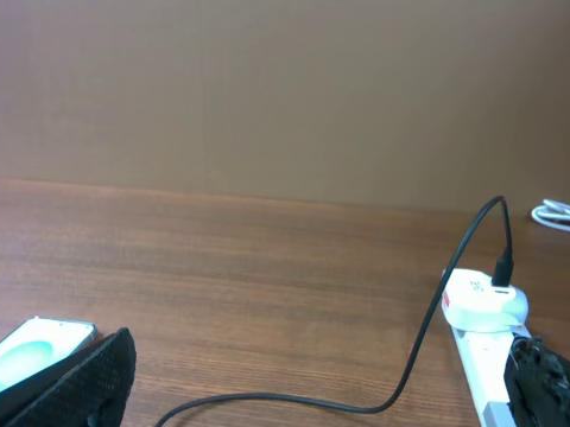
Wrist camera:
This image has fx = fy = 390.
> How far do the arm's fingertips sit from the small rectangular smartphone?
The small rectangular smartphone is 0.340m away.
